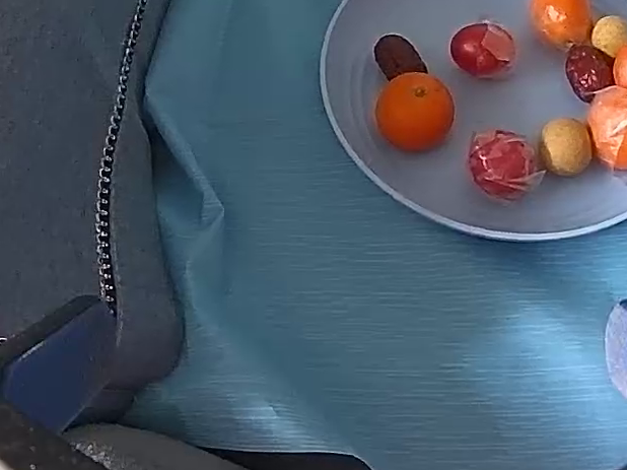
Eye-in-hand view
(1) In a selfie-style mirrored version of this photo, is the small yellow-brown fruit at (564,143) on the left side?
Solution: yes
(2) Which vertical edge of the picture, left or right, is nearest to the small yellow-brown fruit at (564,143)?
Solution: right
(3) Where, left or right, would the oval orange fruit at (412,107) be in a top-bottom flipped copy of the picture?
Solution: right
